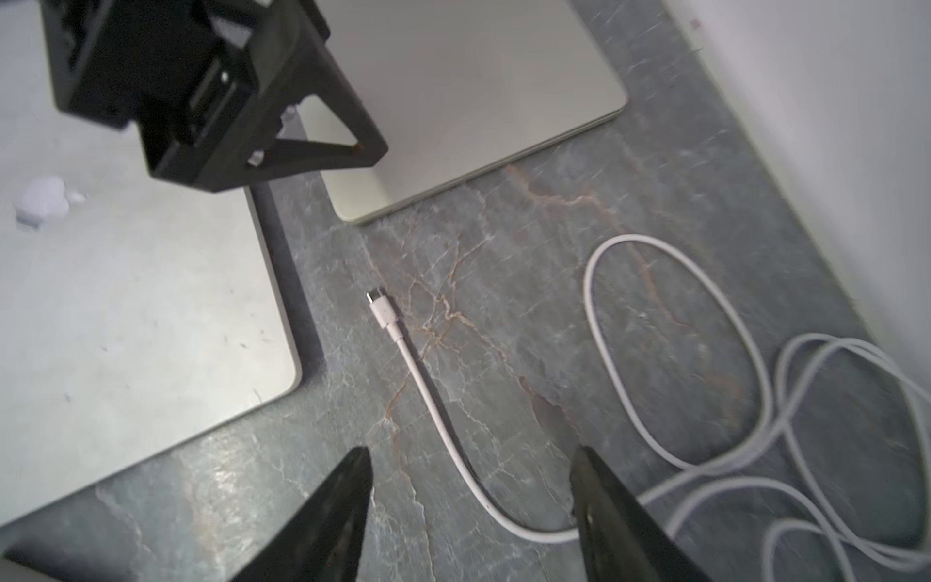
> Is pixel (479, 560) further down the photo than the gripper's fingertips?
yes
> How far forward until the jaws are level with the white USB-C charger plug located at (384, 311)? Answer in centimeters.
about 10.6 cm
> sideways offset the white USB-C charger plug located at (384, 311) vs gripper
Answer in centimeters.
left: 5.1 cm
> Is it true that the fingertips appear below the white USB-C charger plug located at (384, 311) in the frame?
yes
